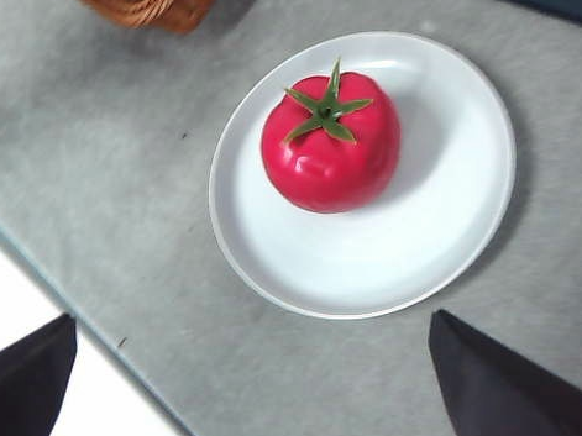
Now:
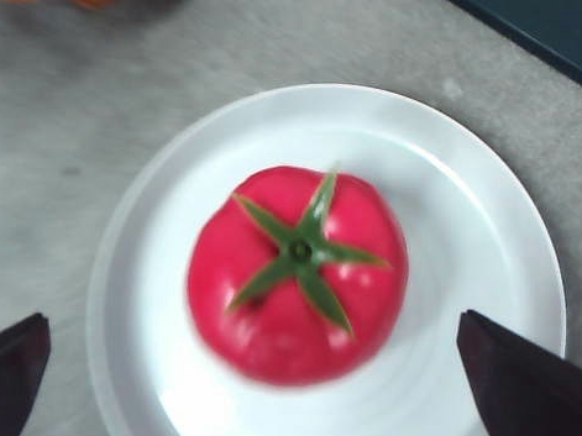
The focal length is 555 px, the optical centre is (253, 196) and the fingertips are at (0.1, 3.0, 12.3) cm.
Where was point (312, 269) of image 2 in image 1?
[332, 120]
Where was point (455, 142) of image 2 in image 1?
[430, 56]
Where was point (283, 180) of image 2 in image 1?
[312, 80]
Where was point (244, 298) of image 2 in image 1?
[291, 138]
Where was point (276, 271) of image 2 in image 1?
[310, 124]
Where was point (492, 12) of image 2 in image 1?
out of view
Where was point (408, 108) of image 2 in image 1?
[395, 40]
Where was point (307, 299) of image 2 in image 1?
[330, 134]
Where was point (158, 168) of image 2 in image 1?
[241, 109]
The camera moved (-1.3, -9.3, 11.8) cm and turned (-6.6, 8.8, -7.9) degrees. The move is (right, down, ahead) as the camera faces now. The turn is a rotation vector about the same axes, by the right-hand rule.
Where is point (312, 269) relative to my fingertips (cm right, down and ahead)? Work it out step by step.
Match in image 1: (332, 120)
Lens distortion: small
Corrected for the turn = (332, 120) rotated by (6.6, -8.8, 7.9) degrees = (261, 61)
Disparity in y = 61 − 269 = -208 px
Pixels from centre = 61 − 196 = -135 px
Depth = (focal length × move down − pixels from centre × move ahead) ÷ disparity = (555 × (-9.3) − (-135) × 11.8) ÷ (-208) = (-5161.5 − (-1593)) ÷ (-208) = -3568.5 ÷ (-208) = 17.2 cm
Right of the camera = (x − centre x) × depth ÷ focal length = (312 − 253) × 17.2 ÷ 555 = 1.8 cm
Down from the camera = (y − centre y) × depth ÷ focal length = (269 − 196) × 17.2 ÷ 555 = 2.3 cm
Offset = (right, down, depth) − fingertips = (1.8, 2.3, 17.2) − (0.1, 3.0, 12.3) = (1.7, -0.7, 4.9) cm
Would the fingertips close on that exact spot? no
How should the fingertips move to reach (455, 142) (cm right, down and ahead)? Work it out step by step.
Match in image 1: (430, 56)
Lens distortion: small
Corrected for the turn = (430, 56) rotated by (6.6, -8.8, 7.9) degrees = (366, 13)
Disparity in y = 13 − 142 = -129 px
Pixels from centre = 13 − 196 = -183 px
Depth = (focal length × move down − pixels from centre × move ahead) ÷ disparity = (555 × (-9.3) − (-183) × 11.8) ÷ (-129) = (-5161.5 − (-2159.4)) ÷ (-129) = -3002.1 ÷ (-129) = 23.3 cm
Right of the camera = (x − centre x) × depth ÷ focal length = (455 − 253) × 23.3 ÷ 555 = 8.5 cm
Down from the camera = (y − centre y) × depth ÷ focal length = (142 − 196) × 23.3 ÷ 555 = -2.3 cm
Offset = (right, down, depth) − fingertips = (8.5, -2.3, 23.3) − (0.1, 3.0, 12.3) = (8.4, -5.3, 11.0) cm
Would the fingertips close on that exact spot? no
